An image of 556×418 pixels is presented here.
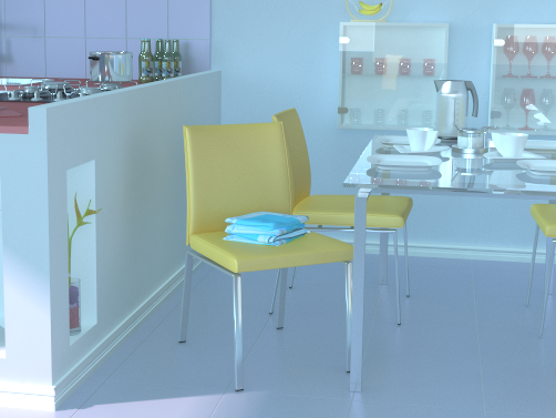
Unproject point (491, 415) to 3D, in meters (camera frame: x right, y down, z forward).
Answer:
(0.56, 0.54, 2.64)

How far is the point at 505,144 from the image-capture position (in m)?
3.12

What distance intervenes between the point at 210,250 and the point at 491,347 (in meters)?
0.98

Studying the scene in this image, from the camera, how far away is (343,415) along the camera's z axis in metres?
2.62

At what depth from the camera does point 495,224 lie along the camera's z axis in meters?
4.30

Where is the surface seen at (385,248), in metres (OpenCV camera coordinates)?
(0.42, 0.16, 3.87)

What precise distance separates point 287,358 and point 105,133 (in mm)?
881

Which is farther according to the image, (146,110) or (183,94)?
(183,94)

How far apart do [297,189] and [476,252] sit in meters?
1.16

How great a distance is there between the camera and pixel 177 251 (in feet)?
12.5

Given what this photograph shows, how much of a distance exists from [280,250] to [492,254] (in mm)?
1772

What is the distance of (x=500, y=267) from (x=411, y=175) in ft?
4.99

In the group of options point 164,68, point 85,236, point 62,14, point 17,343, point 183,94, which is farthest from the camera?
point 62,14

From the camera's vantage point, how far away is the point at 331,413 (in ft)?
8.63

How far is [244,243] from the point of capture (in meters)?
2.89

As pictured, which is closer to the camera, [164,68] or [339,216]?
[339,216]

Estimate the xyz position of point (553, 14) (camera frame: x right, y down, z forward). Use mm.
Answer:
(1150, -811, 4097)

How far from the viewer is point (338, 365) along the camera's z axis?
118 inches

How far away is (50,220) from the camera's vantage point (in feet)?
8.32

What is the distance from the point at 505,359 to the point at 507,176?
0.61 metres

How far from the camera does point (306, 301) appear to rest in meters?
3.66

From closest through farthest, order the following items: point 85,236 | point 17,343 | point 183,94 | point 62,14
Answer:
point 17,343 → point 85,236 → point 183,94 → point 62,14

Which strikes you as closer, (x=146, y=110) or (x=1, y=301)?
(x=1, y=301)
